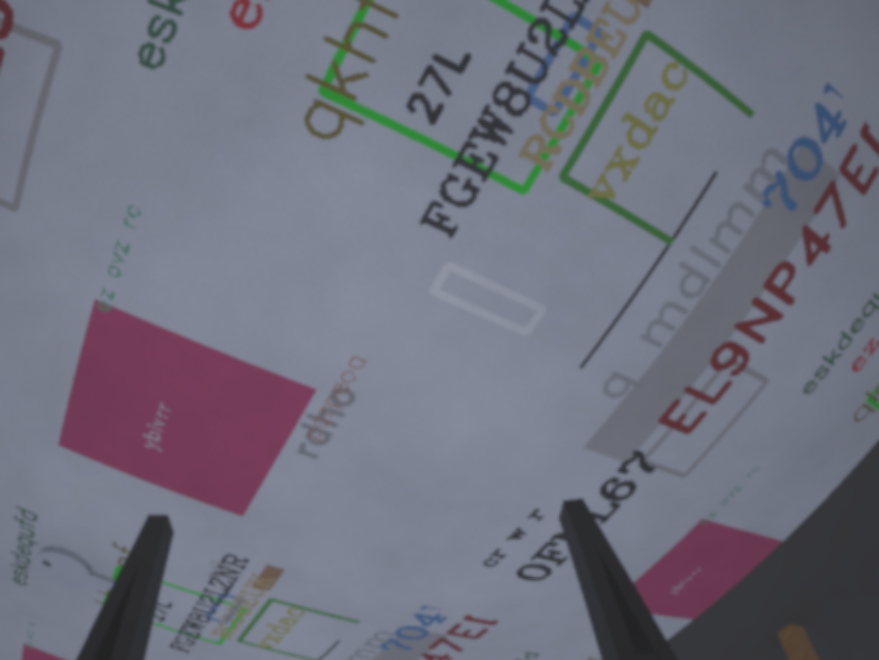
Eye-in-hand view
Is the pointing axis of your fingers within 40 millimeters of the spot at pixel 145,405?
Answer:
No
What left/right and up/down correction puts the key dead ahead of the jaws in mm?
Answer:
Left by 113 millimeters; down by 128 millimeters
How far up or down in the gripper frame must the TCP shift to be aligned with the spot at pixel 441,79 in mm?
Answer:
Up by 51 millimeters
